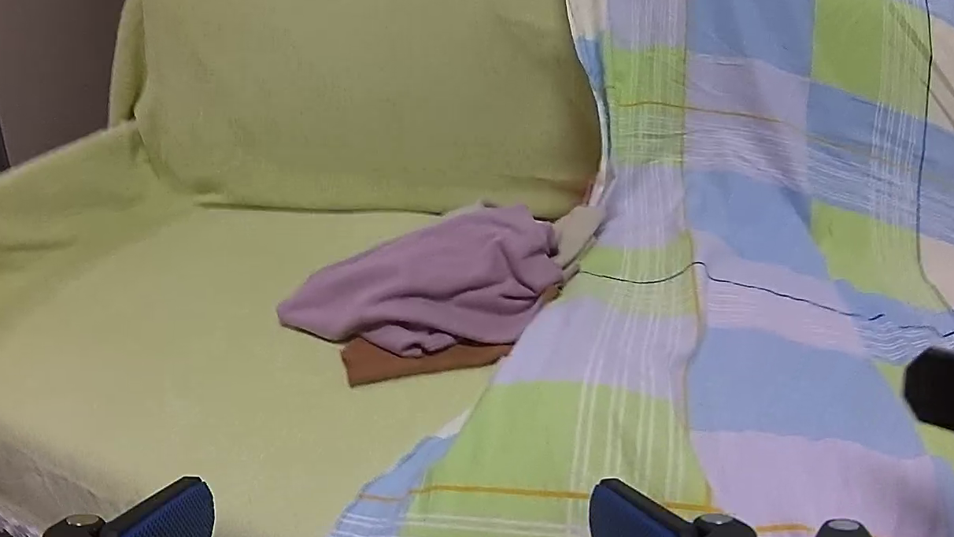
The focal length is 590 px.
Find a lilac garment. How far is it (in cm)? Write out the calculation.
Position in the image: (471, 275)
Edge pixels: (280, 320), (556, 263)
Span in pixels = √((556 - 280)² + (320 - 263)²) = 282 px
True span ≈ 26.2 cm
Distance = focal length · true span / span in pixels = 590 · 26.2 / 282 = 54.8 cm
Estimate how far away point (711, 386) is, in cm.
34.7
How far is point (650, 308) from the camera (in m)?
0.42
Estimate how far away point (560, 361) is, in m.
0.36
